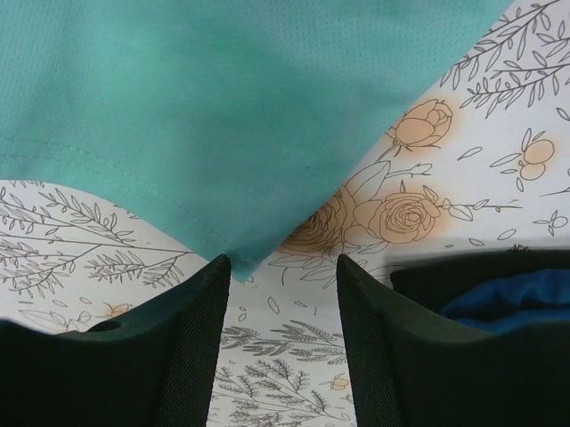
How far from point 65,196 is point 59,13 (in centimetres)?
7.2

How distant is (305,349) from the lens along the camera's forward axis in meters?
0.20

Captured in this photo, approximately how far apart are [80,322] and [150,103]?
141 millimetres

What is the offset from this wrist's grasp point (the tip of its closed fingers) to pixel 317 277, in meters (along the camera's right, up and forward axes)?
(0.017, -0.009, 0.016)

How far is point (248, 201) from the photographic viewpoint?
0.14 m

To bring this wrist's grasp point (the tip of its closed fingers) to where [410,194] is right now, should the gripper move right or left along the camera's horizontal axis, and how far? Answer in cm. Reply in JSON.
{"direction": "right", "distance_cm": 5.0}

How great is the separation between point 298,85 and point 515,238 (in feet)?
0.37

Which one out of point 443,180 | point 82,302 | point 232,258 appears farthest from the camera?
point 82,302

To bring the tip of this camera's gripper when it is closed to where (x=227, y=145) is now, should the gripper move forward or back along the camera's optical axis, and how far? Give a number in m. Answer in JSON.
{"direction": "back", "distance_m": 0.023}

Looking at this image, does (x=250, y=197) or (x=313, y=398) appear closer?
(x=250, y=197)

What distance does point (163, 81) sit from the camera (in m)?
0.11

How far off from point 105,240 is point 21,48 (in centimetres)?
8.1

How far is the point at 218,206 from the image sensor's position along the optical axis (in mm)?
142

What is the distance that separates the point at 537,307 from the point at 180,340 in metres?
0.13

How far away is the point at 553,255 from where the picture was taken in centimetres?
14.8

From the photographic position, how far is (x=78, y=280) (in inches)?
6.86

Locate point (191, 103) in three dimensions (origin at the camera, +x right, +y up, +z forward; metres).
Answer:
(-0.031, 0.038, 0.117)

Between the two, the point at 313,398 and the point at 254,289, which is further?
the point at 313,398

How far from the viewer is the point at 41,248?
0.535ft

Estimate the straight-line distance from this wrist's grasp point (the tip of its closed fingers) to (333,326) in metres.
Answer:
0.06

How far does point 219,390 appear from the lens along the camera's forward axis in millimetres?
228

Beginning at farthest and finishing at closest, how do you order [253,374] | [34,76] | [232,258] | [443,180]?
[253,374] > [232,258] > [443,180] > [34,76]

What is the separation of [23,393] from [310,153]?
0.10 meters

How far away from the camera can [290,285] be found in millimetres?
169

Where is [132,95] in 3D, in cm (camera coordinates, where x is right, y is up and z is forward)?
(-5.2, 4.1, 11.8)

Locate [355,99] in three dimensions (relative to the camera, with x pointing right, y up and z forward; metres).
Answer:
(0.023, 0.038, 0.113)
